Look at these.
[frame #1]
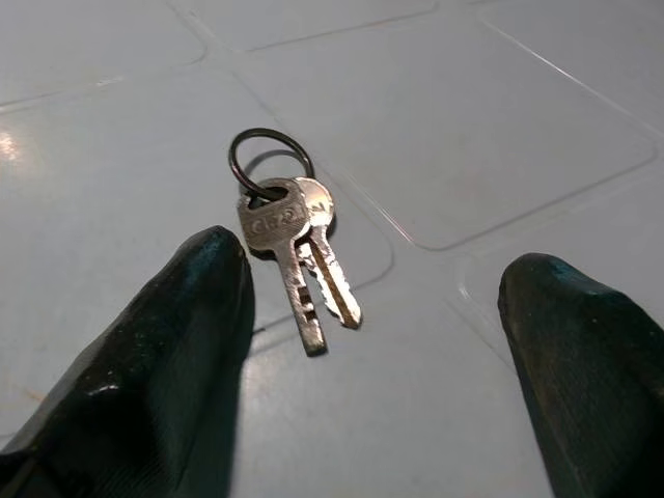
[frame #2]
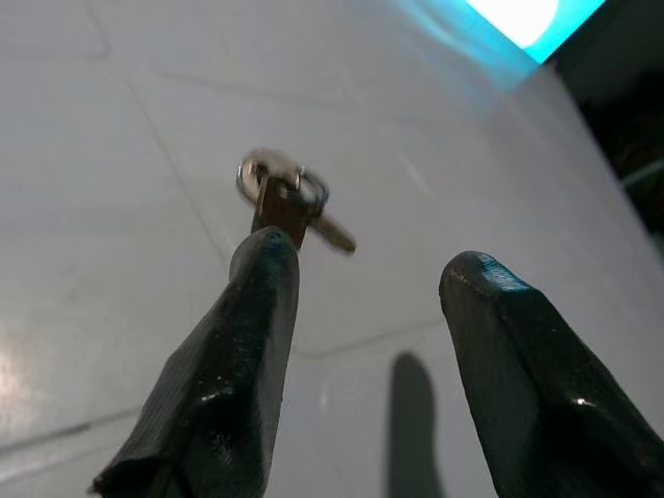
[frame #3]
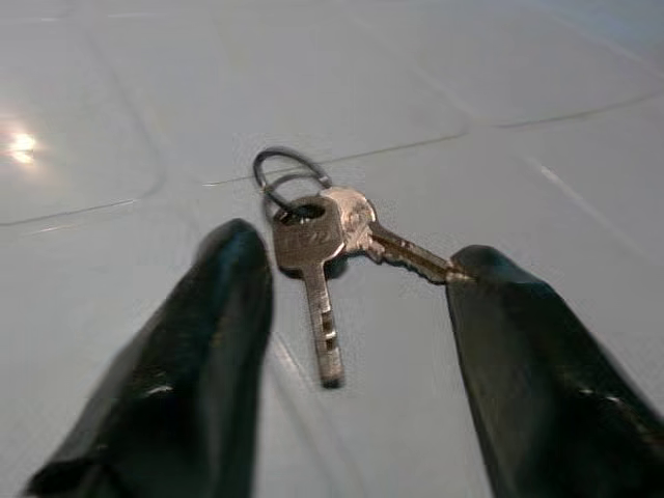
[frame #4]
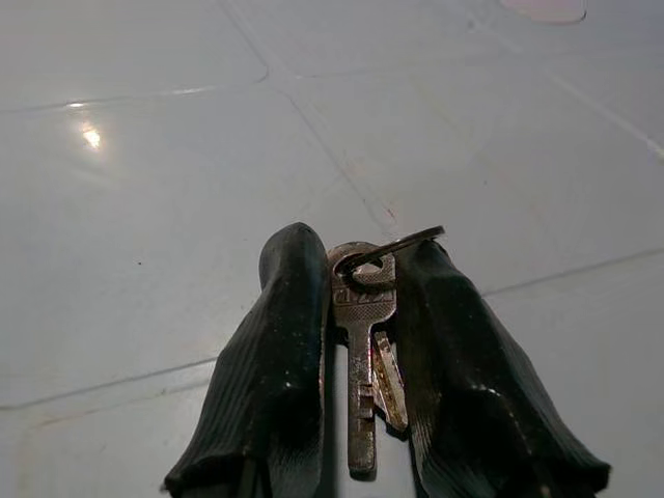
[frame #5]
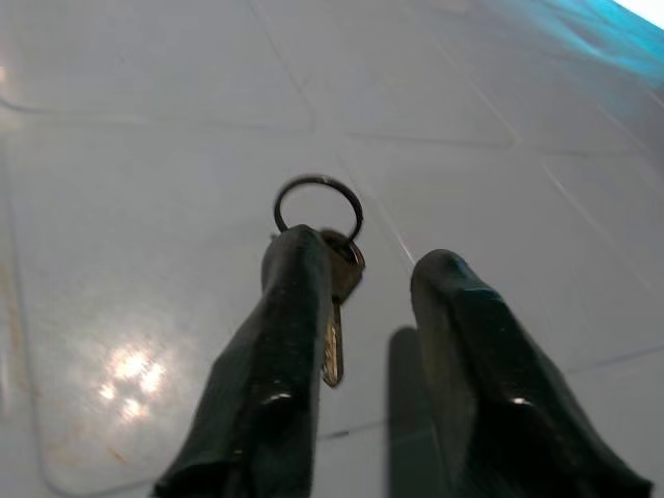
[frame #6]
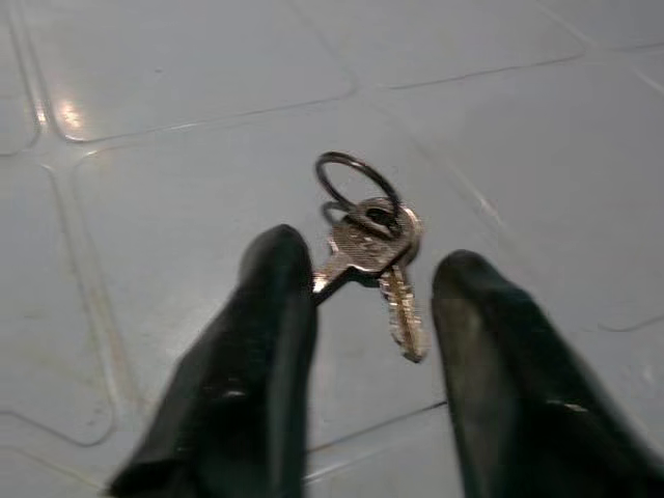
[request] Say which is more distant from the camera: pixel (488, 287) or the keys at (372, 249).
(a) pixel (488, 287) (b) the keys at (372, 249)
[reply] (b)
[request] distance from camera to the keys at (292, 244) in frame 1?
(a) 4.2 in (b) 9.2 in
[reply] (a)
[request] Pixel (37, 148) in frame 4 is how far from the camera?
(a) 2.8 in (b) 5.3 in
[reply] (b)
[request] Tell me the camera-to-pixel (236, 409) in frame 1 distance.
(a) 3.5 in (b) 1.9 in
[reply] (a)
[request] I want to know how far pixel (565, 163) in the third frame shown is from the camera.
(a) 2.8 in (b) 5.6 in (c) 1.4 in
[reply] (b)
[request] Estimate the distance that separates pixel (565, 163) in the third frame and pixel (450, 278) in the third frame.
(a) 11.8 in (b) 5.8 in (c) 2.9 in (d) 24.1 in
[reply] (c)
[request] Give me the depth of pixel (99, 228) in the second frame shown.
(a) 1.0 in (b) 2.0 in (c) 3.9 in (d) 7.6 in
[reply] (c)
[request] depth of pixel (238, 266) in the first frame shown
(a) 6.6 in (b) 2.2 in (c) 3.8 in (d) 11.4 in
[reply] (c)
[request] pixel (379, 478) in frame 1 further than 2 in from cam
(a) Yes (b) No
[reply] (a)
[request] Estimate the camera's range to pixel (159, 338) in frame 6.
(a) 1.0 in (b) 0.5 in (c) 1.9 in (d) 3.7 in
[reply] (d)
